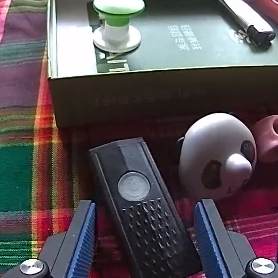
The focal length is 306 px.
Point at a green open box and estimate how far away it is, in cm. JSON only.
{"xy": [194, 88], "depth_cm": 15.7}
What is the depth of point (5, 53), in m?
0.197
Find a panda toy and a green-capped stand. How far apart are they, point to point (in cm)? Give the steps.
Panda toy: pixel (216, 157), depth ~ 13.3 cm
Green-capped stand: pixel (117, 16), depth ~ 17.9 cm
Gap in the image plane ~ 9.5 cm
Depth gap = 17.9 - 13.3 = 4.6 cm
Distance = sqrt(gap in the image plane**2 + depth gap**2) = sqrt(9.5**2 + 4.6**2) = 10.6 cm
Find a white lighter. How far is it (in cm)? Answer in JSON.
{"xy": [244, 16], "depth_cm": 23.4}
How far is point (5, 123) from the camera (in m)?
0.161
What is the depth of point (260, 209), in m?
0.144
